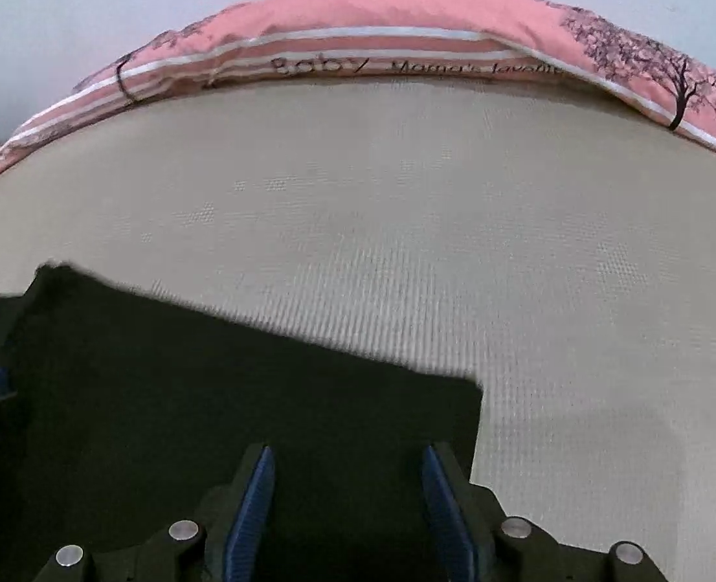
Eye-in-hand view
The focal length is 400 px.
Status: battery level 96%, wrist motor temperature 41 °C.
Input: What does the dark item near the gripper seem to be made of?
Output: It seems to be made of soft, dark fabric.
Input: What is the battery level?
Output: 96%
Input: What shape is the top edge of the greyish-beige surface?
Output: It looks like a wide, gentle arch across the view.
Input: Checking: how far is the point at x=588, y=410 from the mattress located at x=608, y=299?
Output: Looks like 65 mm.
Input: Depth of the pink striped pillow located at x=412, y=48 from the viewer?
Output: The camera is 303 mm from the pink striped pillow located at x=412, y=48.
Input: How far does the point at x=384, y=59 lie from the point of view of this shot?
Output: It's roughly 319 mm from the lens.
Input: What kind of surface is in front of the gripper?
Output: A plain greyish-beige padded surface, like a mattress
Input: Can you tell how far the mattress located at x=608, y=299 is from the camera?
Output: Around 174 mm.
